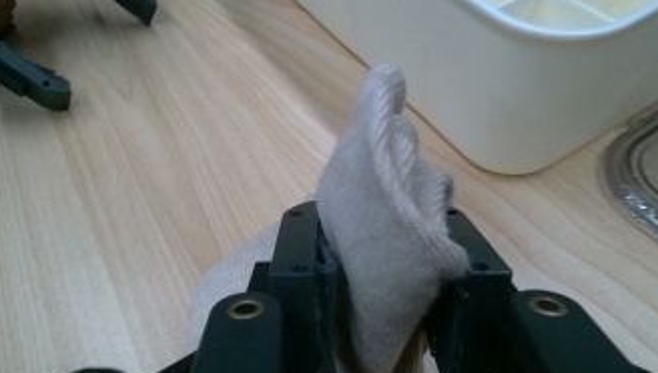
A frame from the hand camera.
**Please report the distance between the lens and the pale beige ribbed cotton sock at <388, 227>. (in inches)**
3.0 inches

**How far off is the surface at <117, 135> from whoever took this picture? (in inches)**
9.3 inches

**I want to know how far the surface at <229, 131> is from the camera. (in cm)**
22.9 centimeters

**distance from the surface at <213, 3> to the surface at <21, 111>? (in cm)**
14.0 centimeters

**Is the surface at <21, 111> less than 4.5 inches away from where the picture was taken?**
no

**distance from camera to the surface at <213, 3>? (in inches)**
12.1 inches

